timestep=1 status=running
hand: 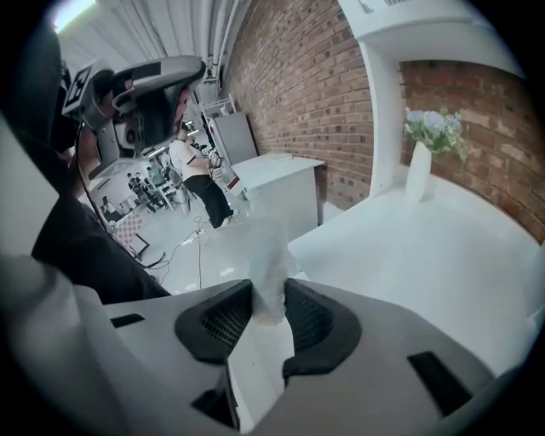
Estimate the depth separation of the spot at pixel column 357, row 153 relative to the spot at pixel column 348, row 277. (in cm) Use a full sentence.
The extra depth of the spot at pixel column 357, row 153 over the spot at pixel column 348, row 277 is 37.1 centimeters.
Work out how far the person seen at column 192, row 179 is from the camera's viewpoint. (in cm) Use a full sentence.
From the lens, the person seen at column 192, row 179 is about 124.6 centimeters away.
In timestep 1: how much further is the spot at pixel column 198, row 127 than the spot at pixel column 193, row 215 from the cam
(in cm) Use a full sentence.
The extra depth of the spot at pixel column 198, row 127 over the spot at pixel column 193, row 215 is 146.2 centimeters.
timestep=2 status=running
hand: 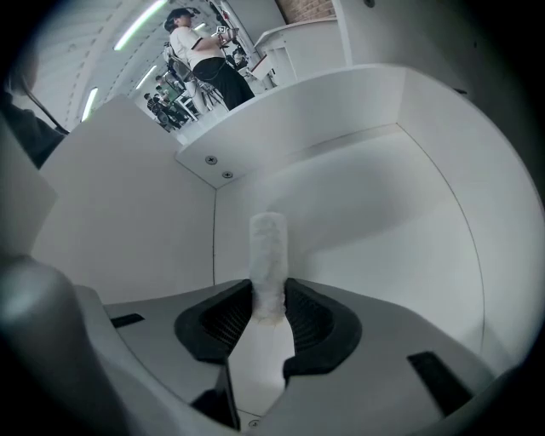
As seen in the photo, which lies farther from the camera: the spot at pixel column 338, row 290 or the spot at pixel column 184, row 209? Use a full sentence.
Of the spot at pixel column 338, row 290 and the spot at pixel column 184, row 209, the one sitting further away is the spot at pixel column 184, row 209.
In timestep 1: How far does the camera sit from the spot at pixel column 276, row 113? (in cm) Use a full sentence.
From where the picture was taken, the spot at pixel column 276, row 113 is about 105.9 centimeters away.
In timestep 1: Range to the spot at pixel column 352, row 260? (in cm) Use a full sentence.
The z-distance from the camera to the spot at pixel column 352, row 260 is 23.8 centimeters.
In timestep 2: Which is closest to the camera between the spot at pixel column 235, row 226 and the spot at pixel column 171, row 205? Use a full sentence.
Of the spot at pixel column 171, row 205 and the spot at pixel column 235, row 226, the one nearer the lens is the spot at pixel column 171, row 205.
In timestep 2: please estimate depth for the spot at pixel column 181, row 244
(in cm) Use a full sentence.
The camera is separated from the spot at pixel column 181, row 244 by 11.5 centimeters.
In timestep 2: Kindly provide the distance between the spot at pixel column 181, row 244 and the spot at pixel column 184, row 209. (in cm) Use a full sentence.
Measured point to point, the spot at pixel column 181, row 244 and the spot at pixel column 184, row 209 are 3.9 centimeters apart.
